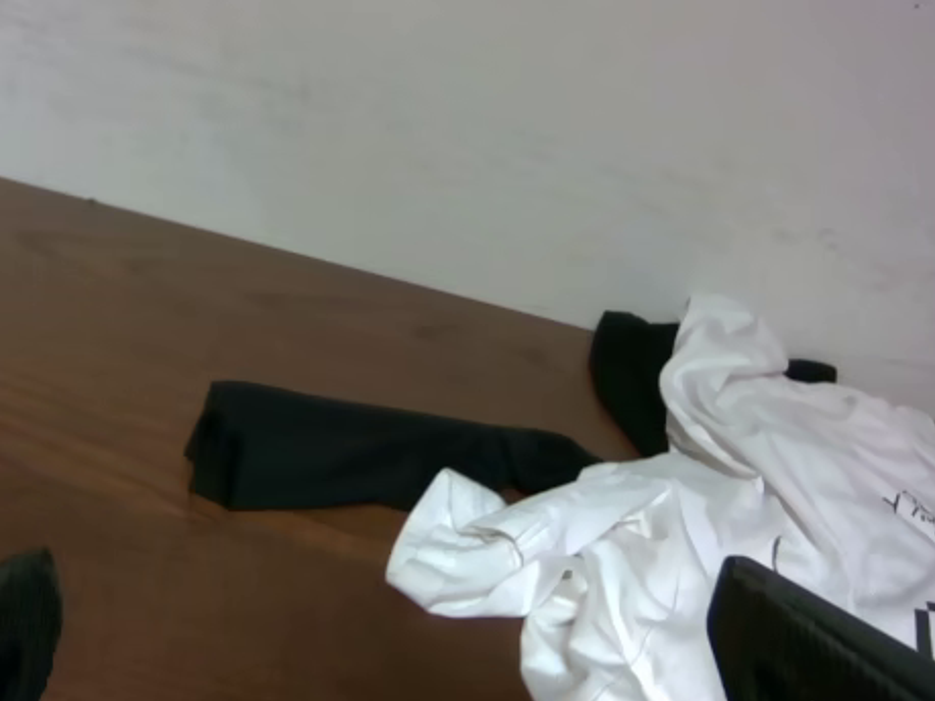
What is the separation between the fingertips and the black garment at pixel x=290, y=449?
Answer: 26.1 cm
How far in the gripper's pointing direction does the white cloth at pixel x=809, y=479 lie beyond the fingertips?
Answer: 23.9 cm
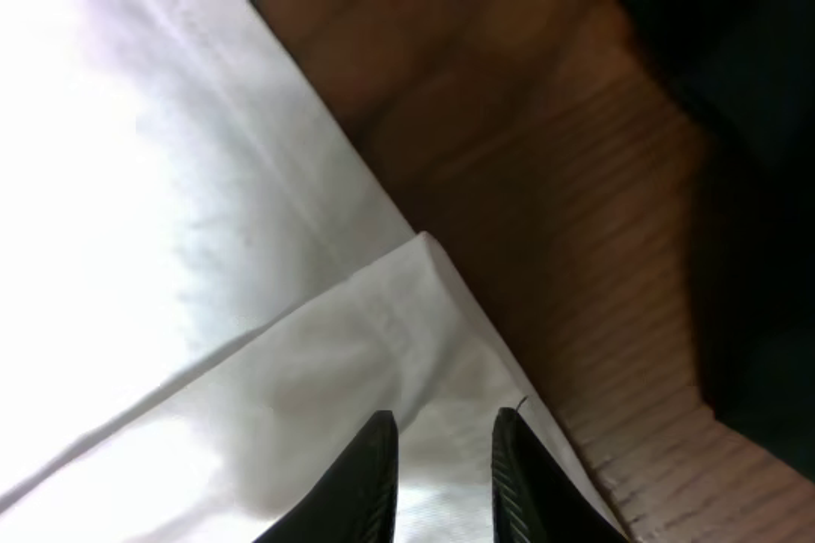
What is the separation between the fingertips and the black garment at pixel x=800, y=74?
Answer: 9.6 cm
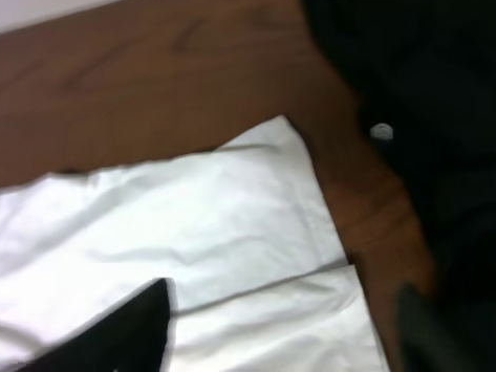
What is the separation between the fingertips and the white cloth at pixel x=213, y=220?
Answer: 22.6 cm
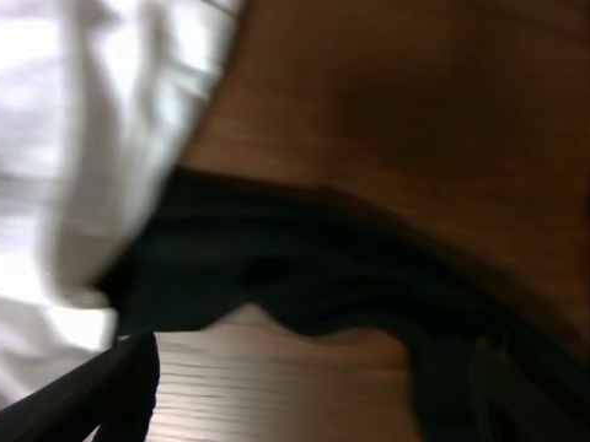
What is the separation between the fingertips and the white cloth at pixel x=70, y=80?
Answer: 18.5 cm
